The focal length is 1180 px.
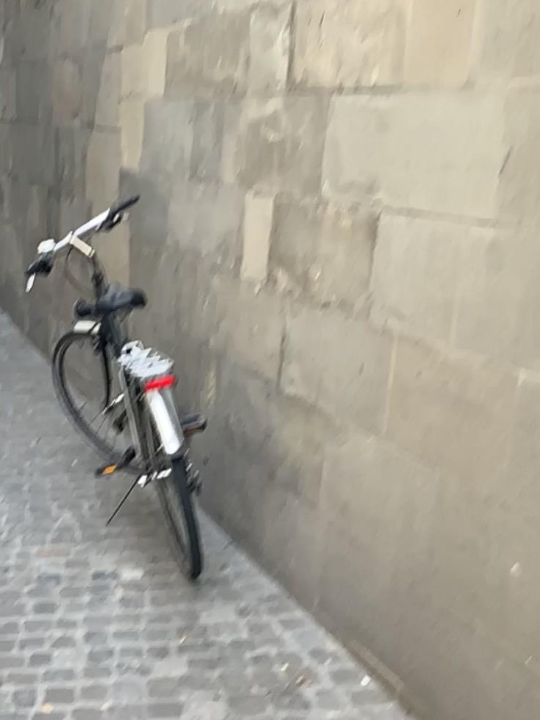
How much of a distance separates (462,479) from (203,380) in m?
1.89

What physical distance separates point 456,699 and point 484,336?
88 cm

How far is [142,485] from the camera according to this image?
4.40m

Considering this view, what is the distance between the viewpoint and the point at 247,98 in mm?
4088

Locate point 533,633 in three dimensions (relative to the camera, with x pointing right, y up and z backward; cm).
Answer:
(57, -59, -255)

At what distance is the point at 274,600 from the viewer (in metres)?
3.56

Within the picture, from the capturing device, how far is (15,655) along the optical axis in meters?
3.12

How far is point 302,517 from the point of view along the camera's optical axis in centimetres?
368

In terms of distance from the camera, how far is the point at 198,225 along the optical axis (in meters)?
4.61

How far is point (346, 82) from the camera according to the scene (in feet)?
11.1

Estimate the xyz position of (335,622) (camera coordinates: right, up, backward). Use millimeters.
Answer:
(192, -766, -3409)

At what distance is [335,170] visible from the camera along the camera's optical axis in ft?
11.3

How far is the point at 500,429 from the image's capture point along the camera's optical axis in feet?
8.81

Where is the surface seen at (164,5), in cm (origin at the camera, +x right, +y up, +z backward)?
(-45, 148, -506)
